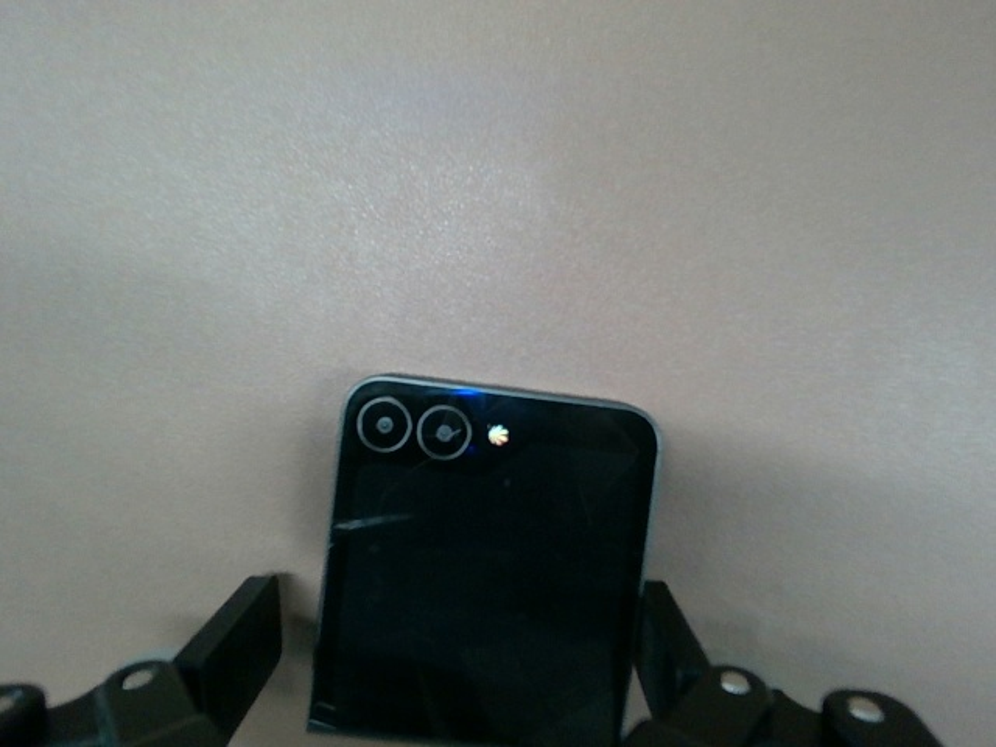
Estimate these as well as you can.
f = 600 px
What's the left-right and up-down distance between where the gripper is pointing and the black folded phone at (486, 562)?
Right by 0.7 centimetres, then up by 1.9 centimetres
